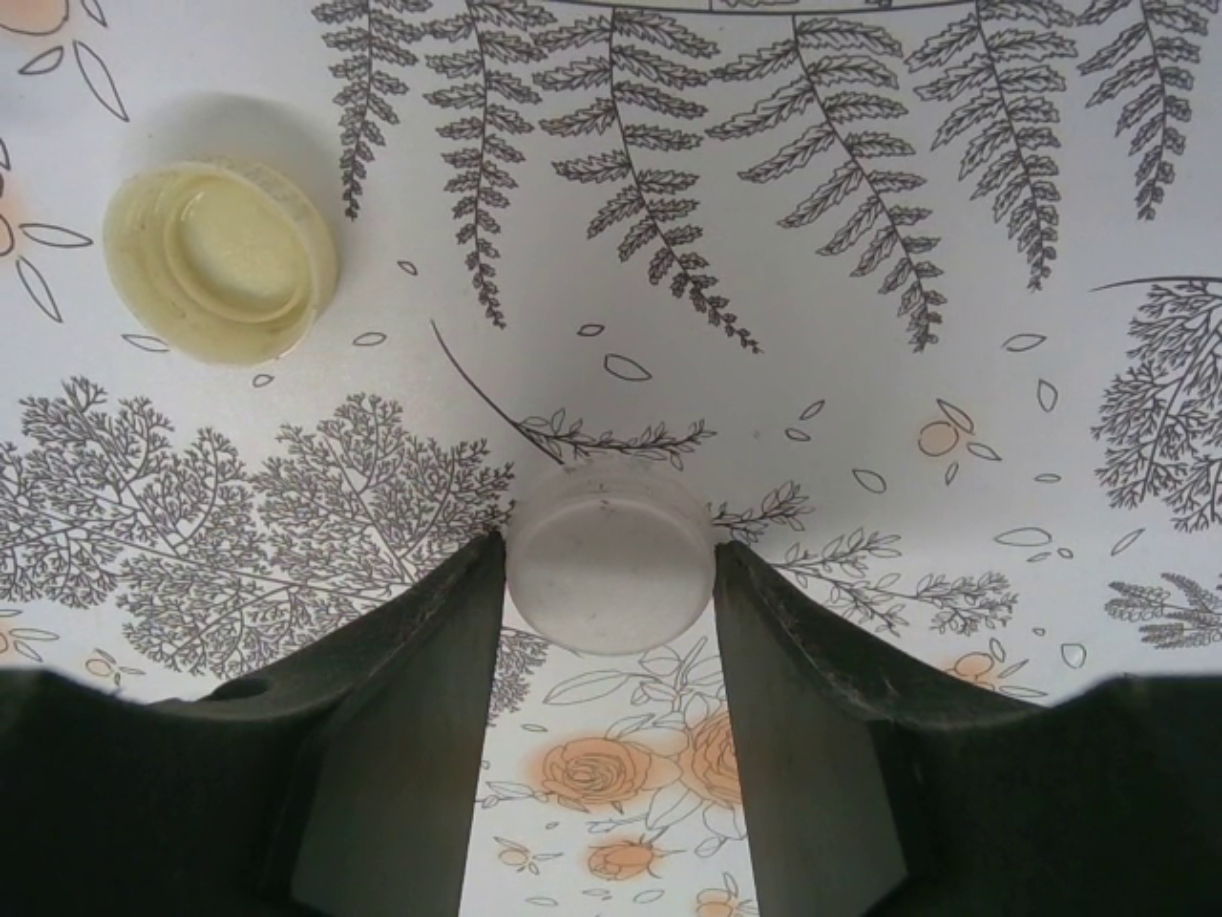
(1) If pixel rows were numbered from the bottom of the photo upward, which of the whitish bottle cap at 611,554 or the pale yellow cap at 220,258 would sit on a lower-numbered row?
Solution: the whitish bottle cap
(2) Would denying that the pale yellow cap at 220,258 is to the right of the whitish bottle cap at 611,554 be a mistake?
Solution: no
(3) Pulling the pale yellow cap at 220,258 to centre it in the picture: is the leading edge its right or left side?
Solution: right
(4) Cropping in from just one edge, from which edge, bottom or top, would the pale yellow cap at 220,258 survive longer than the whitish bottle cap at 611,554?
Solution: bottom
